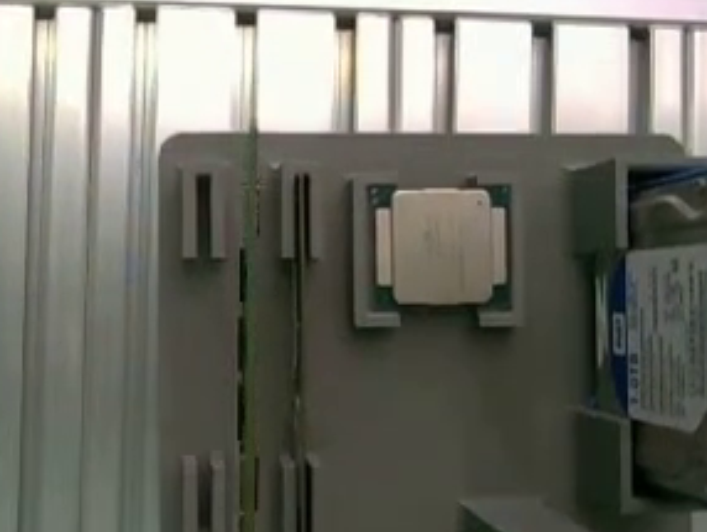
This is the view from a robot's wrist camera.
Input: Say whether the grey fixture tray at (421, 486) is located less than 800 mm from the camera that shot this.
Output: yes
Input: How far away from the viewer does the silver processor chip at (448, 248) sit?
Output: 375 mm
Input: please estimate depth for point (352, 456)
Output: 378 mm
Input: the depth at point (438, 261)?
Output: 374 mm
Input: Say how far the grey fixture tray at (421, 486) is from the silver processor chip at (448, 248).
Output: 92 mm
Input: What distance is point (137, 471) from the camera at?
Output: 370 mm
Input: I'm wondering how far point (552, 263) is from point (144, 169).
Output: 164 mm
